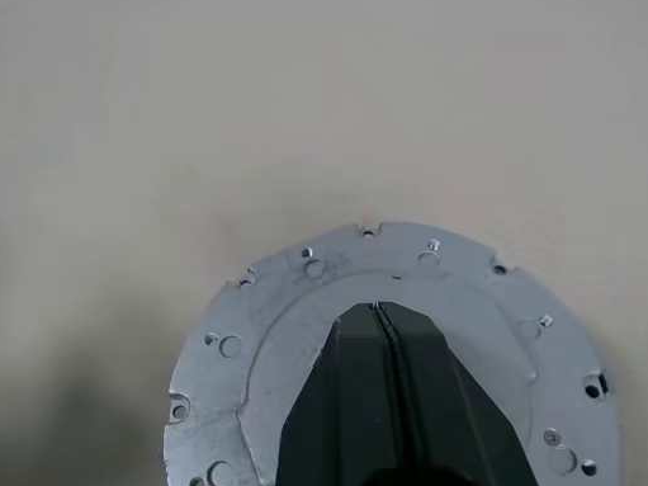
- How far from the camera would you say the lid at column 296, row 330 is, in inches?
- 4.2 in
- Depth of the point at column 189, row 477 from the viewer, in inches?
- 3.4 in
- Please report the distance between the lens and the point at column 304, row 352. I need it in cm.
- 10.3 cm
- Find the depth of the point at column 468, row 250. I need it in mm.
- 117 mm
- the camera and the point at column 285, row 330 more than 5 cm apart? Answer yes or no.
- yes
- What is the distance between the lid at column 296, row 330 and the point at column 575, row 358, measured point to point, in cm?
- 5.6 cm
